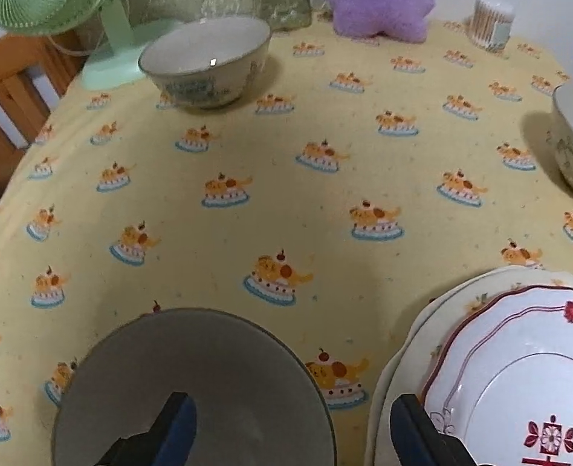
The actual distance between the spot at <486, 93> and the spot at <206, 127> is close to 29.7 cm.
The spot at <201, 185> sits 29.5 cm from the camera.
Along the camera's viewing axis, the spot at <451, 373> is 14.9 cm out.
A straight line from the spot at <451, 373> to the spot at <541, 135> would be 30.1 cm long.
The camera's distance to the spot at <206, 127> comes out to 33.9 cm.
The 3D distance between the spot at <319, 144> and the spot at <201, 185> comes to 10.3 cm.
